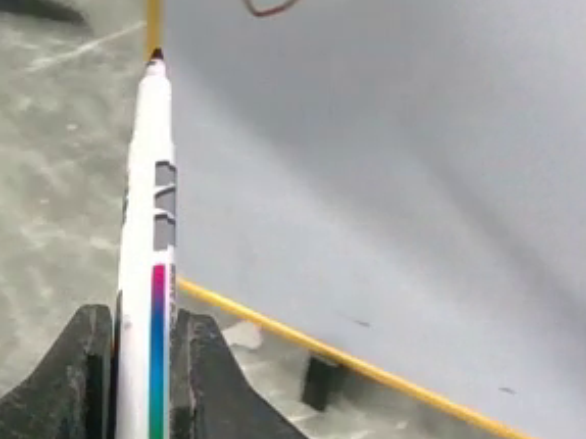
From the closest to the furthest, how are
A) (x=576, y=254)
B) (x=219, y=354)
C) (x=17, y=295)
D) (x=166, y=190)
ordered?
(x=219, y=354)
(x=166, y=190)
(x=576, y=254)
(x=17, y=295)

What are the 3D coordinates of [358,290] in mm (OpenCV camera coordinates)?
(26, 30, 383)

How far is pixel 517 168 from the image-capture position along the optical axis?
0.315m

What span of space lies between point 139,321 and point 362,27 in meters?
0.194

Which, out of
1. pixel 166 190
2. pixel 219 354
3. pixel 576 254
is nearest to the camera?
pixel 219 354

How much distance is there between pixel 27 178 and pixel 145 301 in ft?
1.195

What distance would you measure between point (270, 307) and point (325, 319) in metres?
0.028

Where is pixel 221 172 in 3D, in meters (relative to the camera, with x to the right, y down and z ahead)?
(-0.031, -0.020, 0.377)

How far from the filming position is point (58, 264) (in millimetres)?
469

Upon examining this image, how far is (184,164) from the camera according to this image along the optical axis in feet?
1.262

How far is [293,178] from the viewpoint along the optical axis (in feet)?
1.189

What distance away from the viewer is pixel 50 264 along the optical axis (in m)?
0.470

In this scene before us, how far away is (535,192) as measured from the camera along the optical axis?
1.042 feet

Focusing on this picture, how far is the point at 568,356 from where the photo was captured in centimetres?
35.3

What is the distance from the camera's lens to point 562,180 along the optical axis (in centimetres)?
31.0

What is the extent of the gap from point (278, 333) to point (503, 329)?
0.108 metres

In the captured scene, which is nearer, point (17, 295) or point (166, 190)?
point (166, 190)

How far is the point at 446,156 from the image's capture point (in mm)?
324

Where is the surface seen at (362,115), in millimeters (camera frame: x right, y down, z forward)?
(24, -38, 330)

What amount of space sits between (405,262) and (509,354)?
0.182ft

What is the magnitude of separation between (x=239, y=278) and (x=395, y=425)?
10.1 cm

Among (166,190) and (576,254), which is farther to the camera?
(576,254)
